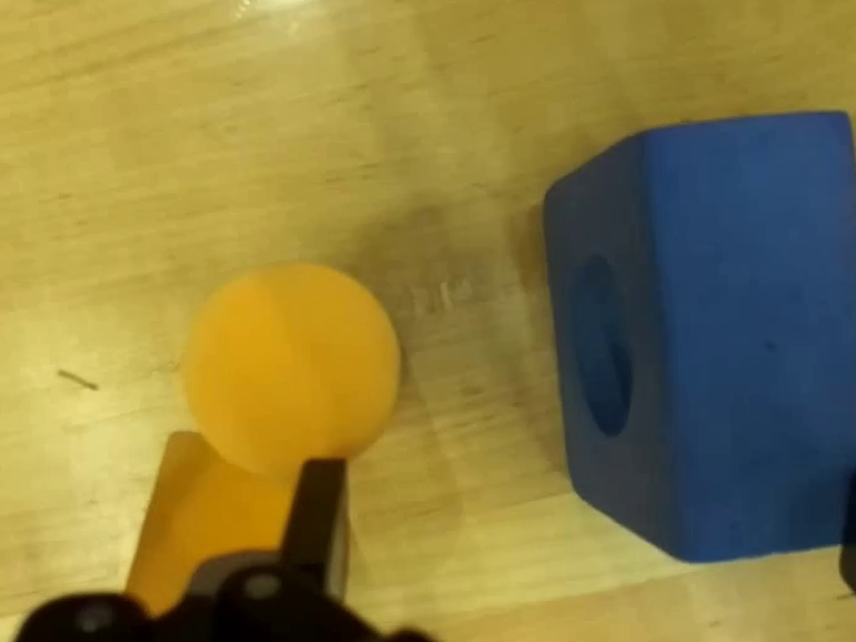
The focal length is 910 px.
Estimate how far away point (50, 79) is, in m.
0.232
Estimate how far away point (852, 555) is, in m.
0.158
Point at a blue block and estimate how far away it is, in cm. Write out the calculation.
Pixel: (704, 222)
Edge pixels: (693, 125), (732, 559)
Size in pixels = √((732 - 693)² + (559 - 125)²) = 436 px
Real size ≈ 7.4 cm
Distance from the camera = focal length · real size / size in pixels = 910 · 7.4 / 436 = 15.4 cm
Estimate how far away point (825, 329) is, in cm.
15.4
